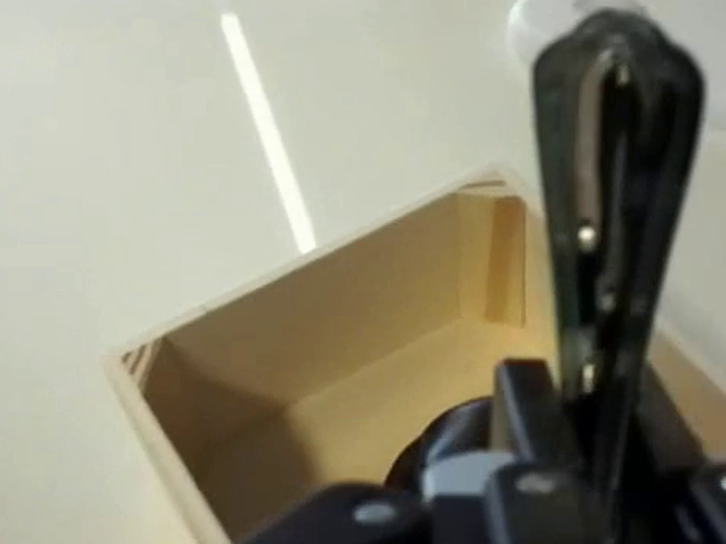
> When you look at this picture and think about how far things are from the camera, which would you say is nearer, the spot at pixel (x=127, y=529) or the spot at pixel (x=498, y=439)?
Should be the spot at pixel (x=498, y=439).
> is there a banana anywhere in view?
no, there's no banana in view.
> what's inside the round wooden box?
the box has straight sides and corners, it isn't round
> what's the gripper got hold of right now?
it seems to be holding a dark, shiny handle-shaped object upright.
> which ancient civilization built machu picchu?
the inca
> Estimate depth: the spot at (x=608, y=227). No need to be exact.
About 0.15 meters from the camera.
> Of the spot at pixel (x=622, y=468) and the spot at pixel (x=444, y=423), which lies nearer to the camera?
That's the spot at pixel (x=622, y=468).
